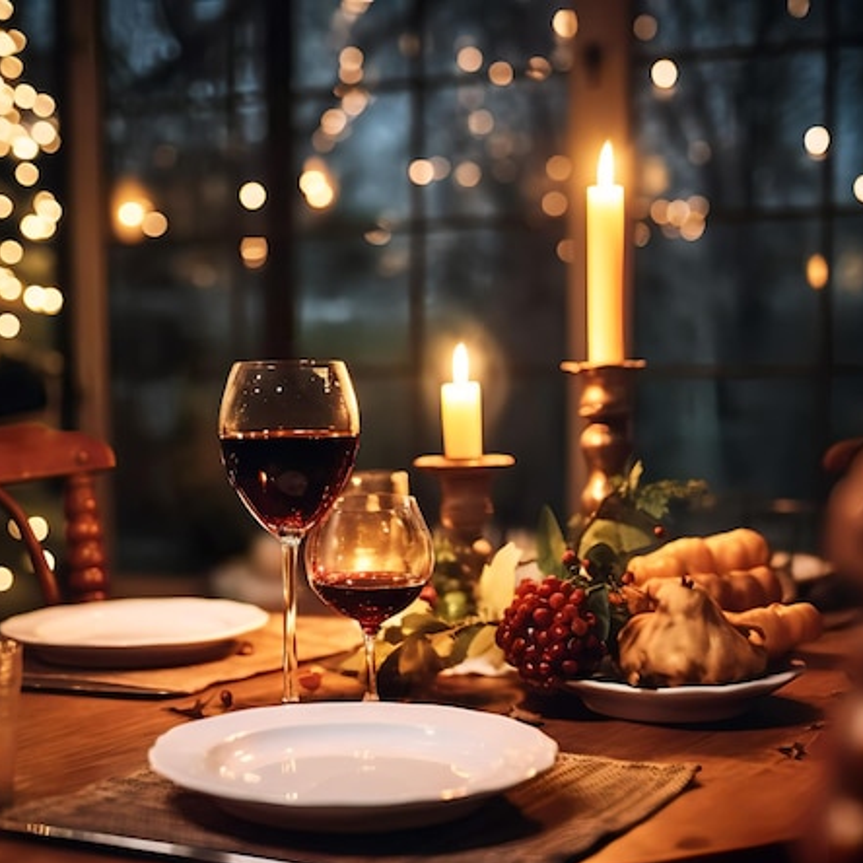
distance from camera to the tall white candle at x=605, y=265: 1.85 meters
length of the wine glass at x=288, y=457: 0.25 meters
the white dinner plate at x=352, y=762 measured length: 0.25 meters
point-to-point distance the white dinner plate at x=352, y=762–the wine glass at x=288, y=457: 0.30 meters
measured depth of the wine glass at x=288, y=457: 1.69 meters
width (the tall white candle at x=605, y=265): 0.03 meters
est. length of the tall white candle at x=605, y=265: 0.18 meters
